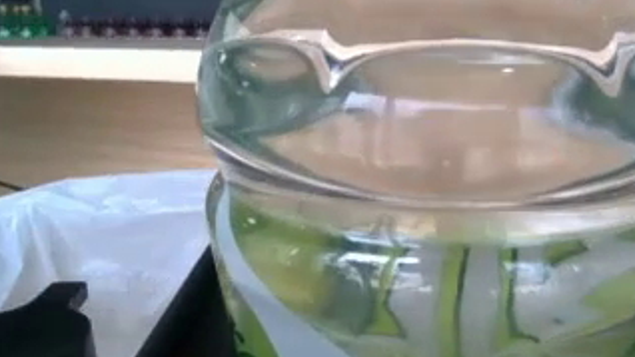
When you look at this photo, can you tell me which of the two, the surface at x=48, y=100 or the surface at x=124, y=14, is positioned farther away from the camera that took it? the surface at x=124, y=14
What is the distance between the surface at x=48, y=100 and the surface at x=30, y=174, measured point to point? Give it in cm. approximately 7.6 centimeters
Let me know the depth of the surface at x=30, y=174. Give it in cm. approximately 62.4 centimeters
